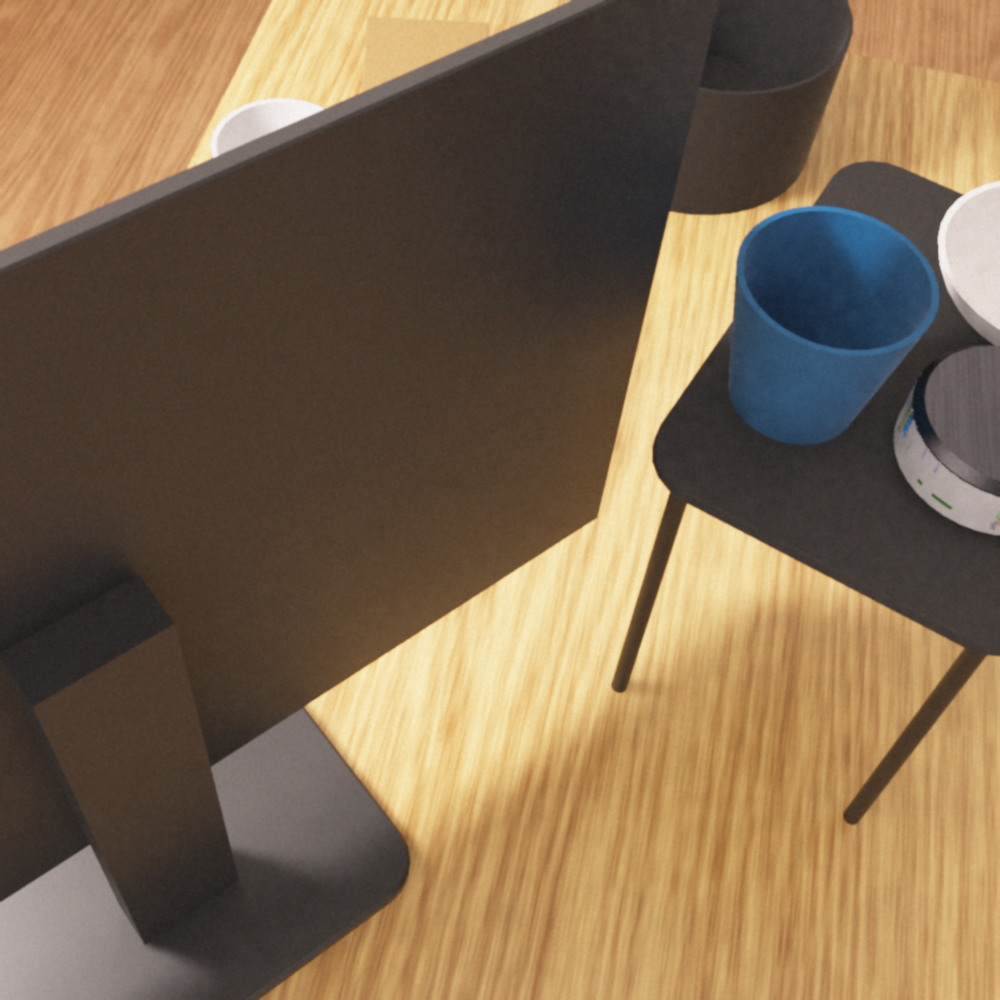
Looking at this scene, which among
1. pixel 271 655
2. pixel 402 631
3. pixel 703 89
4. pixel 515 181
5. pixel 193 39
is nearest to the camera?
pixel 515 181

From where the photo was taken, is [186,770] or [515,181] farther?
[186,770]

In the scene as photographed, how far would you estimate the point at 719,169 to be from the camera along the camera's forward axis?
990 millimetres

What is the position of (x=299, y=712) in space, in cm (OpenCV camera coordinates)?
(-11.2, 11.9, 76.3)

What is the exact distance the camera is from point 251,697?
0.629 meters

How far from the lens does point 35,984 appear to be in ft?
2.198

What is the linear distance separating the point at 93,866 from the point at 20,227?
1737 mm

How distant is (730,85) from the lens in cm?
111.2

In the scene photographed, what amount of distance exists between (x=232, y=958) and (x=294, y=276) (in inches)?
15.58

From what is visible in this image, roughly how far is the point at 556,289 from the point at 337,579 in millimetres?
161

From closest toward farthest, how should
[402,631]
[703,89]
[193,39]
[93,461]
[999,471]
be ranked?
[93,461] → [999,471] → [402,631] → [703,89] → [193,39]

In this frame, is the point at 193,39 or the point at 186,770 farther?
the point at 193,39

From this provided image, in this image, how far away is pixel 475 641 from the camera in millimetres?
808

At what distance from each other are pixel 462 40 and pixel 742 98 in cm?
26.2

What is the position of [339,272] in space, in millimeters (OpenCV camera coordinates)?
(-53, -75, 450)

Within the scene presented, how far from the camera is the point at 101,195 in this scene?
7.459 ft

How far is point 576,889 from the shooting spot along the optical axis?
0.727m

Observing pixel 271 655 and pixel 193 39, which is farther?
pixel 193 39

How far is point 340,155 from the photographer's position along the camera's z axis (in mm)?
411

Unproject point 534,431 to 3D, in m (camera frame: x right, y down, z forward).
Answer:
(0.016, -0.031, 0.626)

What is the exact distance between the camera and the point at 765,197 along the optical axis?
1033 millimetres

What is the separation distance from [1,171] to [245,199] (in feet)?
6.860

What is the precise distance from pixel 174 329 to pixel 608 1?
17.6cm
